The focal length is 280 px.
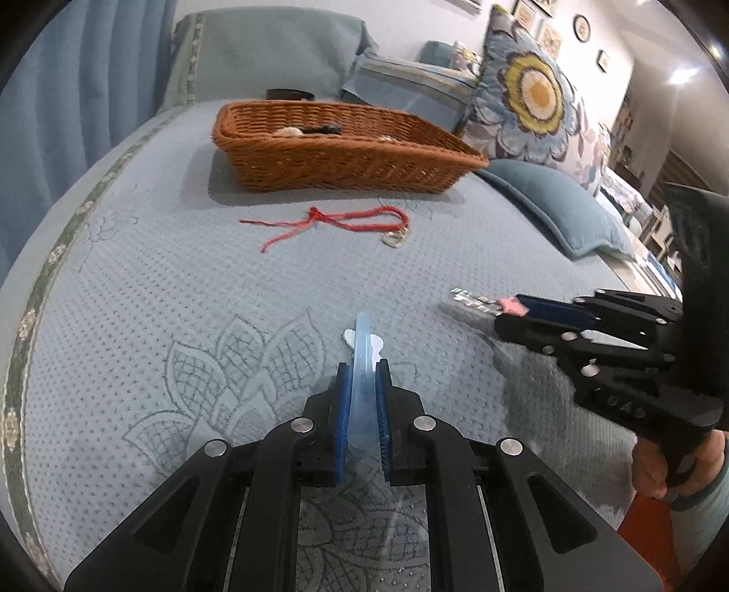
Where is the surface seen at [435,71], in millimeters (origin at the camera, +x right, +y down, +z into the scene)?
(200, -641, 565)

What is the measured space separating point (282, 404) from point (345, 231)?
140mm

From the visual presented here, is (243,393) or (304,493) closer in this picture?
(304,493)

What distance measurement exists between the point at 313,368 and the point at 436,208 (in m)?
0.221

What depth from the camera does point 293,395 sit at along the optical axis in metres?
0.120

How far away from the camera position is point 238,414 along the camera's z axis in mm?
108

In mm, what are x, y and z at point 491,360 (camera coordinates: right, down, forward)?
(79, 36, 157)

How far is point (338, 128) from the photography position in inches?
9.19

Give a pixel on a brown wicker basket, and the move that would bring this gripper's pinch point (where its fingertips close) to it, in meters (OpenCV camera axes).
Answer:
(346, 157), offset (-0.015, -0.159, 0.089)

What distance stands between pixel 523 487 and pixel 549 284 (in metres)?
0.254

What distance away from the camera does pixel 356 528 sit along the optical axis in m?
0.088

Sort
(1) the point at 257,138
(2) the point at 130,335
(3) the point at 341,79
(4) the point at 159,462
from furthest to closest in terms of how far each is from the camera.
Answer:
(3) the point at 341,79, (1) the point at 257,138, (2) the point at 130,335, (4) the point at 159,462

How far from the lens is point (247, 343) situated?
132 mm

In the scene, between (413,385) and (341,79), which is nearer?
(413,385)

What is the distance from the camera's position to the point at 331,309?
6.21 inches

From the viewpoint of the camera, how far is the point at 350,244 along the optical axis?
20.1 centimetres

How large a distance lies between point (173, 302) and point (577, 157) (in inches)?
31.36

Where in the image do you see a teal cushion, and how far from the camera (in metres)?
(560, 205), 0.367 metres

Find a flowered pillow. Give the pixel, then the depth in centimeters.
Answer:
(533, 100), 35.9 centimeters

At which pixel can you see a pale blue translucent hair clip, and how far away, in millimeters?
(363,359), 132 millimeters

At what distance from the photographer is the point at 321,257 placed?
0.185 meters

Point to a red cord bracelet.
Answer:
(346, 221)

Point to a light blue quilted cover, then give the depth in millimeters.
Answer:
[159,296], 136 millimeters
